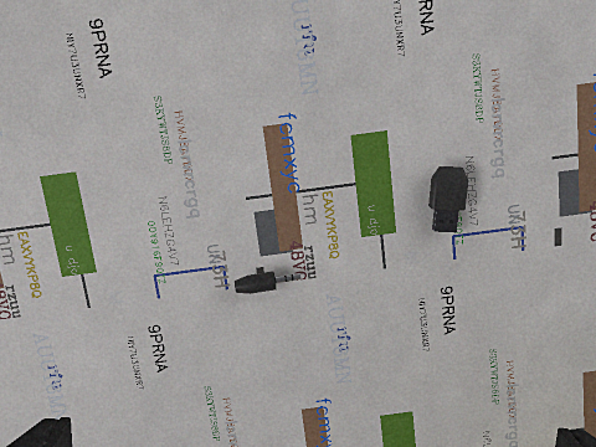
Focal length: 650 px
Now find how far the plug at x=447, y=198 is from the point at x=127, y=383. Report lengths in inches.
About 7.8 in.
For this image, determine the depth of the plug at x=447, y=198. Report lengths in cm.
Approximately 33.3 cm.
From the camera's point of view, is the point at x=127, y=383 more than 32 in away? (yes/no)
no
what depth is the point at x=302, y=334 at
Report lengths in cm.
About 35.5 cm from the camera.
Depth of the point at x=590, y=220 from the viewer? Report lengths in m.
0.347 m, roughly.
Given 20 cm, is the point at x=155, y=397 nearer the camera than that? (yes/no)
no
